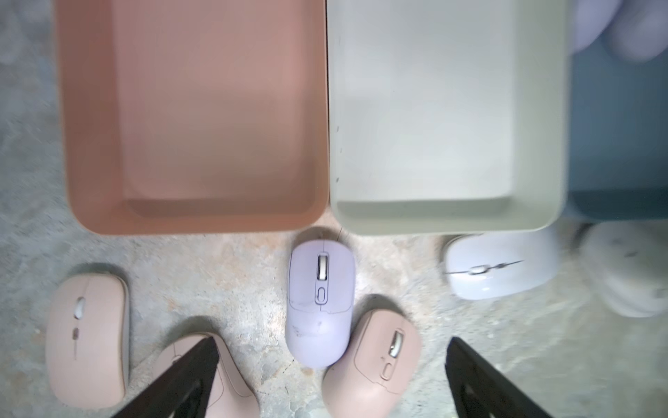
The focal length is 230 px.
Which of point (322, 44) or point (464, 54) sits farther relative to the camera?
point (464, 54)

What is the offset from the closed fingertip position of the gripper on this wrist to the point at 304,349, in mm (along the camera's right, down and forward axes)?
(-21, 54, 98)

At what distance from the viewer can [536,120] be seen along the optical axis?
0.201 meters

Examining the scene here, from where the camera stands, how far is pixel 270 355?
222 mm

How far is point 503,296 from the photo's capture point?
0.760ft

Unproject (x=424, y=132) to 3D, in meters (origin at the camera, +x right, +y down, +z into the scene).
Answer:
(0.088, -0.070, 0.218)

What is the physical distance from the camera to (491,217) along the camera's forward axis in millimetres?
215

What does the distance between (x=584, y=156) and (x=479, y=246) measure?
142 millimetres

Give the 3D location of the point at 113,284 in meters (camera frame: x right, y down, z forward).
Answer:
(-0.181, 0.055, 0.195)

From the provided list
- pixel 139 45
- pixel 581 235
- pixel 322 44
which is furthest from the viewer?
pixel 581 235

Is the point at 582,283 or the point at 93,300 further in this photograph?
the point at 582,283

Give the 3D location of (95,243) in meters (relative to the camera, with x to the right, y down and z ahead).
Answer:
(-0.208, 0.025, 0.207)

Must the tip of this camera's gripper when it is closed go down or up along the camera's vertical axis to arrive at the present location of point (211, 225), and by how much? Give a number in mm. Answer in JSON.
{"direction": "up", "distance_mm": 41}

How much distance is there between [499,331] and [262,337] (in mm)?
233

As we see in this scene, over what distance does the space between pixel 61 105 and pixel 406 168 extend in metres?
0.263

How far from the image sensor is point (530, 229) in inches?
7.44

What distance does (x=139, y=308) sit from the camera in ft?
0.696

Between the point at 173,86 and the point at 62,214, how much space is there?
143mm

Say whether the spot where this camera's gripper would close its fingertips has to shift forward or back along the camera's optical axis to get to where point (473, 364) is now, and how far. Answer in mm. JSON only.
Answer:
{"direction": "back", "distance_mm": 19}

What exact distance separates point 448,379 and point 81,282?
0.274 m

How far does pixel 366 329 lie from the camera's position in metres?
0.201

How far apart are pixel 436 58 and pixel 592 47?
15.2cm

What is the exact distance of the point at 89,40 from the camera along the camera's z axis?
0.178m

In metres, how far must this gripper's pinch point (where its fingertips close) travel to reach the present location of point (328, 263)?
0.102

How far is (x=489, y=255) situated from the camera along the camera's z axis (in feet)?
0.668

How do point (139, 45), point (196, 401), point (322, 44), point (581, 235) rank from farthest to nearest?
1. point (581, 235)
2. point (139, 45)
3. point (322, 44)
4. point (196, 401)

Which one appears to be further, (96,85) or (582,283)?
(582,283)
